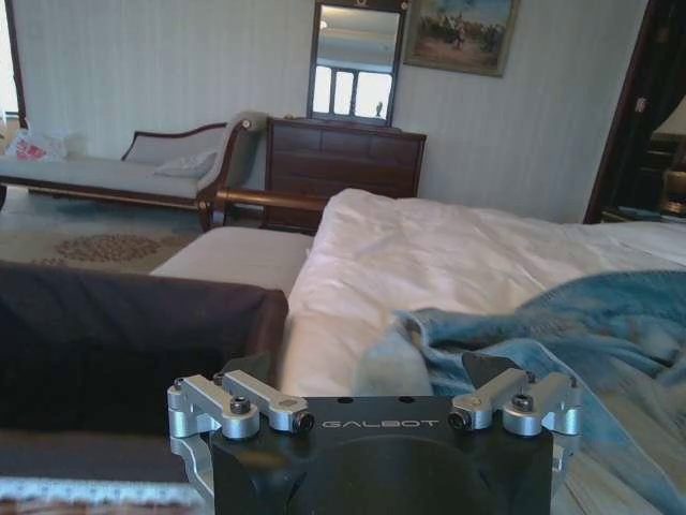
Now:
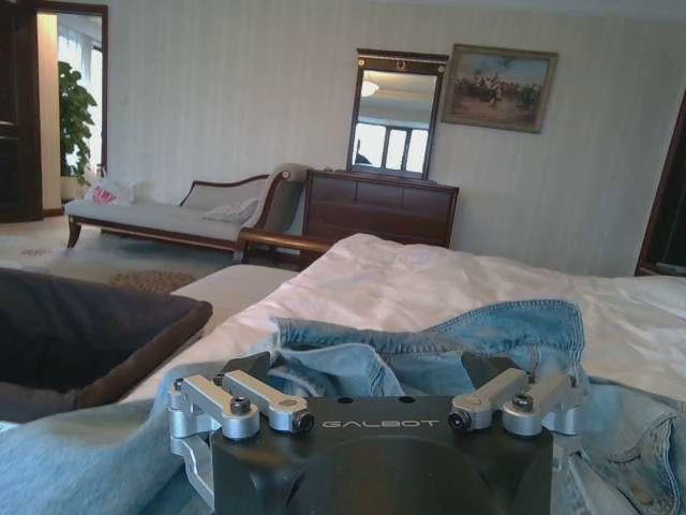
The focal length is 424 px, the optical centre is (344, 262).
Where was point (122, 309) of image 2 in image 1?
[174, 304]
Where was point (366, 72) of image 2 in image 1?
[323, 8]
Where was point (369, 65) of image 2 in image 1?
[326, 1]
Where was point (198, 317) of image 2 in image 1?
[280, 308]
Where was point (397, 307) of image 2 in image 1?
[451, 274]
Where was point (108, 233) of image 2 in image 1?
[38, 193]
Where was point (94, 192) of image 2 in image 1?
[18, 147]
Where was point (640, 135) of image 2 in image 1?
[595, 80]
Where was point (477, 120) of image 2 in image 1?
[440, 63]
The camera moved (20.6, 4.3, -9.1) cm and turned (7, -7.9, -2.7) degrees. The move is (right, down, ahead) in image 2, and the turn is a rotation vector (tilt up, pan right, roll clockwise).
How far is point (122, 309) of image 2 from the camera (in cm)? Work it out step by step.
In image 1: (174, 304)
Lens distortion: small
With the camera's turn undone = (174, 304) rotated by (-7, 7.9, 2.7) degrees = (233, 348)
Parallax in x = 233 - 122 = 111 px
Pixels from centre = 233 - 344 = -111 px
Depth = (focal length × move right - pixels from centre × move ahead) / parallax = (424 × 20.6 - (-111) × (-9.1)) / 111 = (8734.4 - 1010.1) / 111 = 7724.3 / 111 = 69.6 cm
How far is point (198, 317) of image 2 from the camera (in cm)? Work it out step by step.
In image 1: (280, 308)
Lens distortion: small
With the camera's turn undone = (280, 308) rotated by (-7, 7.9, 2.7) degrees = (335, 359)
Parallax in x = 335 - 198 = 137 px
Pixels from centre = 335 - 344 = -9 px
Depth = (focal length × move right - pixels from centre × move ahead) / parallax = (424 × 20.6 - (-9) × (-9.1)) / 137 = (8734.4 - 81.9) / 137 = 8652.5 / 137 = 63.2 cm
